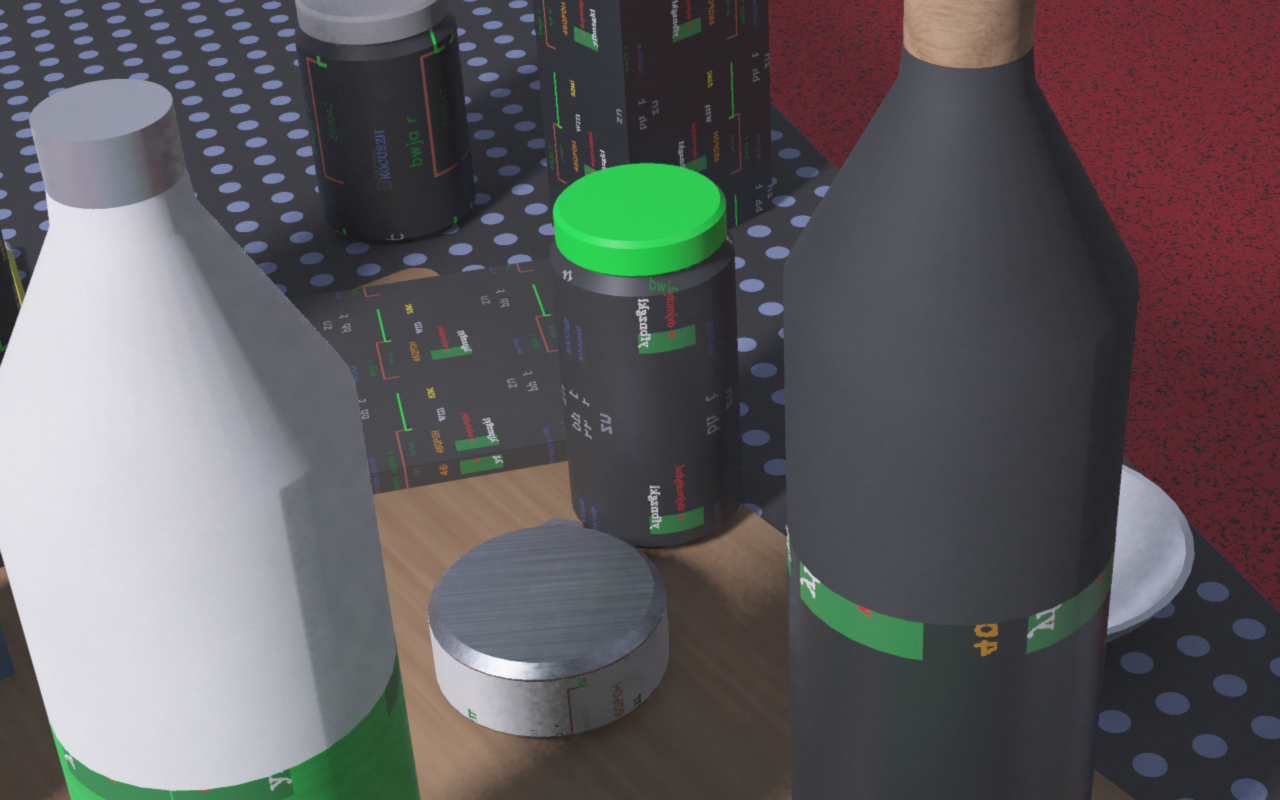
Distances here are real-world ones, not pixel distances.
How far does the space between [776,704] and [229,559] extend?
31.6 centimetres

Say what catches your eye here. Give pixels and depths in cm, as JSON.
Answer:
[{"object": "can", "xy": [549, 631], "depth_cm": 71.5}]

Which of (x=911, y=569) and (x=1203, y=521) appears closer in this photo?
(x=911, y=569)

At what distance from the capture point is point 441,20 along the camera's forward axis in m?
0.99

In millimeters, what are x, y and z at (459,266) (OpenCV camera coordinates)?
(-88, -65, 1003)

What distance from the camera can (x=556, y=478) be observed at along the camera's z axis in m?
0.85

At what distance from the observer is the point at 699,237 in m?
0.73

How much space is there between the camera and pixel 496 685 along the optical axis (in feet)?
2.32

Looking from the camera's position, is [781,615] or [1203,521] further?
[1203,521]

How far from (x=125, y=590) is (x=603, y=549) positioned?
12.35 inches

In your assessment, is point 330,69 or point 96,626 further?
point 330,69

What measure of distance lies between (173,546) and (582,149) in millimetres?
559

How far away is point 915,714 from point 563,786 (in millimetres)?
193

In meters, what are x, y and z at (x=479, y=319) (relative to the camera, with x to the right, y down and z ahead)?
(-0.073, -0.037, 0.938)

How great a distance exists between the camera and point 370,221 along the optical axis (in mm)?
1012

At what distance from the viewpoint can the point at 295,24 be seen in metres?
1.26

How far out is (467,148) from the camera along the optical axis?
102.6 cm

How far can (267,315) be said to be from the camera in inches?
18.14
